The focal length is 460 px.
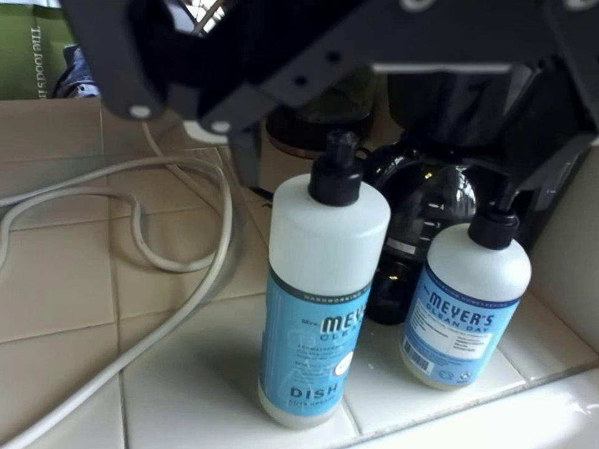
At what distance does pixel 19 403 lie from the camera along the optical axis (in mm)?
219

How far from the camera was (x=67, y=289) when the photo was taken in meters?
0.276

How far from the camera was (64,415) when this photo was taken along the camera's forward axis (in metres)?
0.211

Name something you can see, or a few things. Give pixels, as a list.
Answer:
- white cable [176,318]

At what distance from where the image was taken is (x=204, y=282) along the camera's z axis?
27.9 cm

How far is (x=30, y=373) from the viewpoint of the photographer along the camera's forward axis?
0.232 meters
